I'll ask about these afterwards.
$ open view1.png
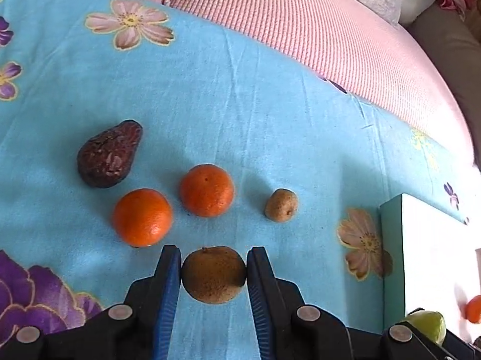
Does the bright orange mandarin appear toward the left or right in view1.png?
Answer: left
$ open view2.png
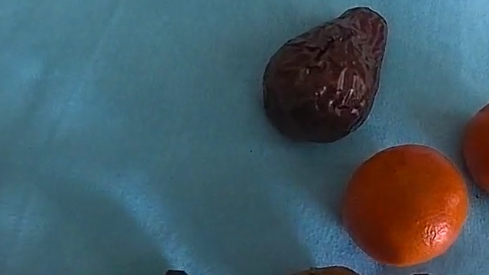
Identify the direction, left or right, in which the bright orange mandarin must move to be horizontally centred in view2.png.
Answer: left
